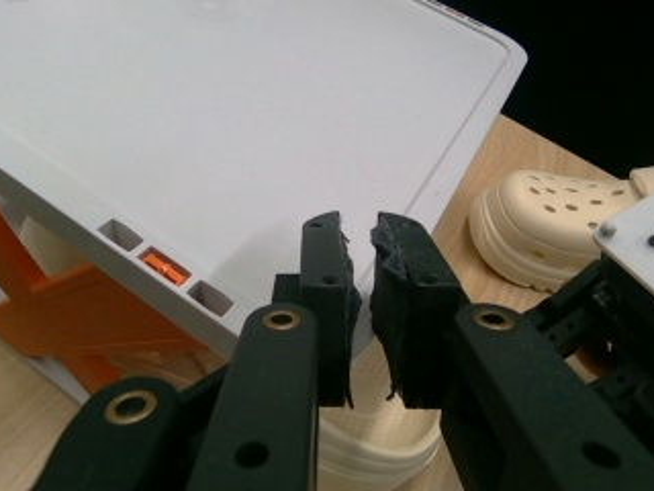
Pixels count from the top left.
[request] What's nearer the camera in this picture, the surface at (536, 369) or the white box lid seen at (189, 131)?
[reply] It looks like the surface at (536, 369) is nearer.
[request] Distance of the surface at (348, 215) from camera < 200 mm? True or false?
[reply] true
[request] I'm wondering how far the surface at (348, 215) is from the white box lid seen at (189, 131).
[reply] Around 56 mm.
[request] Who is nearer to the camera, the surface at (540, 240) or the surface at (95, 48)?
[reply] Pretty sure it's the surface at (95, 48).
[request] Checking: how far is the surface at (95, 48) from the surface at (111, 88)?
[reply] Somewhere around 23 mm.
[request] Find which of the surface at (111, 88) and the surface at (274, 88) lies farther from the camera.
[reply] My answer is the surface at (274, 88).
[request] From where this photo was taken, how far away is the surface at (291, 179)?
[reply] Around 135 mm.
